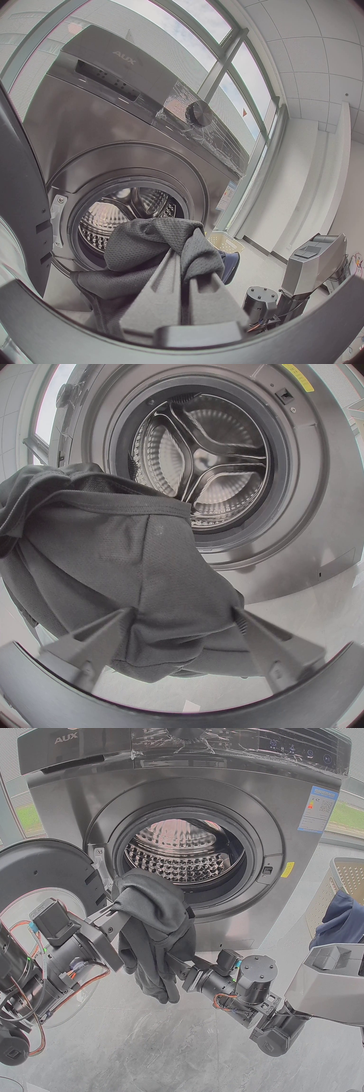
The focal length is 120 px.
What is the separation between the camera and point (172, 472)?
455mm

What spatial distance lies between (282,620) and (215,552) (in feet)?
1.06

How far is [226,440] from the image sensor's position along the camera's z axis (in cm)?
31.7

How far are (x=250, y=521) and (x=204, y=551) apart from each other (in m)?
0.12

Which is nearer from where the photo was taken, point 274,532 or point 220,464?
point 274,532

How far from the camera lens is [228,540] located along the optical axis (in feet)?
0.82

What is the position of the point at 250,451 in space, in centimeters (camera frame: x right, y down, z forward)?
(23.5, -32.0, 32.3)

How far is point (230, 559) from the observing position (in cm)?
29.3

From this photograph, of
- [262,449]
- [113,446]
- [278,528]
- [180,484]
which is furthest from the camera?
[180,484]

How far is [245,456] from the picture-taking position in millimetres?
337

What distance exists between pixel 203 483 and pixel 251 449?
21.5 cm

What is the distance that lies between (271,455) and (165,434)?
1.273ft

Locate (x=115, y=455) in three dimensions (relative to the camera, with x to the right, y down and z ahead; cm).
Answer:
(-12.1, -16.6, 17.5)

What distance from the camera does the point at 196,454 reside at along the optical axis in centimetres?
36.4

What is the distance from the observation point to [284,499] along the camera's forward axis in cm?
15.6

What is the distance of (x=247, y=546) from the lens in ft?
0.83

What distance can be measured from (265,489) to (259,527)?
8.4 cm

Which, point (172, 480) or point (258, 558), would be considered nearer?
point (258, 558)

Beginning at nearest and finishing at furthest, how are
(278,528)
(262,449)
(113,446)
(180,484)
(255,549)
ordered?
(113,446) < (278,528) < (255,549) < (262,449) < (180,484)

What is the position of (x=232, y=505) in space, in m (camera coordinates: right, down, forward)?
(0.209, -0.171, 0.483)

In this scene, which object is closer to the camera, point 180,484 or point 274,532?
point 274,532

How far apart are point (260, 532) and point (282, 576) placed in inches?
6.36

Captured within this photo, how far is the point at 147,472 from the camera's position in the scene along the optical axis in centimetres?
46.7
